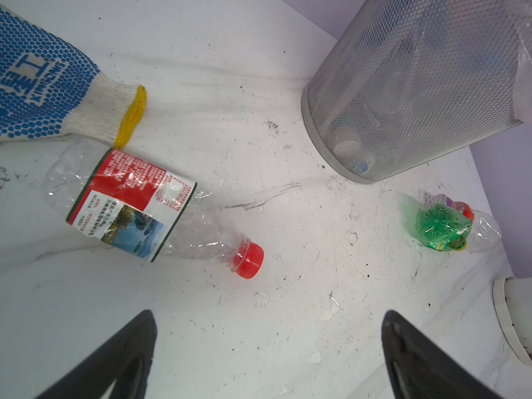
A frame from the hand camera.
<question>If this image were shown on a transparent display and viewed from its back, is the blue-dotted glove seen at 20,79 to the left or right of the red-capped bottle seen at 137,203?
a) right b) left</question>
<answer>a) right</answer>
<question>To look directly at the red-capped bottle seen at 137,203, should a person sharing the camera's viewpoint turn right or left?
a) left b) right</question>
<answer>a) left</answer>
<question>Reading the picture as a north-up map, is the red-capped bottle seen at 137,203 further south than the blue-dotted glove seen at 20,79?
a) yes b) no</question>
<answer>a) yes</answer>
<question>Seen from the wrist camera, if a straight sideways move brings the gripper against the blue-dotted glove seen at 20,79, which side of the blue-dotted glove seen at 20,79, right or left, gets touched?
a) right b) left</question>
<answer>a) right</answer>
